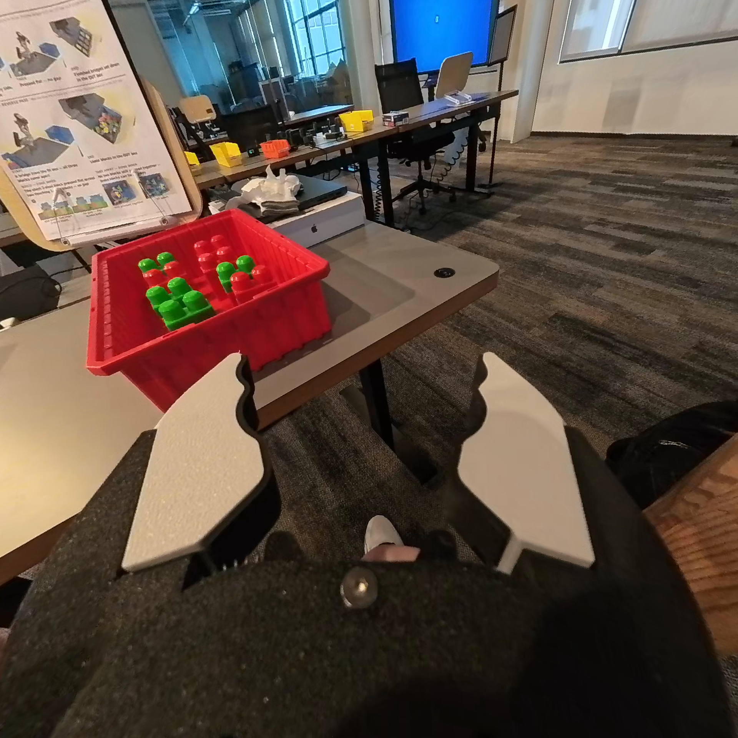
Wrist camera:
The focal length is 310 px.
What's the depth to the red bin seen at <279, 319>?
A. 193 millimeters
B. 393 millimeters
B

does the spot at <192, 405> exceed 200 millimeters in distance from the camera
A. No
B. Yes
A

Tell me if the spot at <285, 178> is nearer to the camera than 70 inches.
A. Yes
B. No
A

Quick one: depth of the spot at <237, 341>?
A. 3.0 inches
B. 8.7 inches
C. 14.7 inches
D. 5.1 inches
C

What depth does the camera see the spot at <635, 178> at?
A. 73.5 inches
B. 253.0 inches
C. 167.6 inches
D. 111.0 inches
D

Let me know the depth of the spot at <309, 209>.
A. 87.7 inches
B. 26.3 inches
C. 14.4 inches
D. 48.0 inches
B

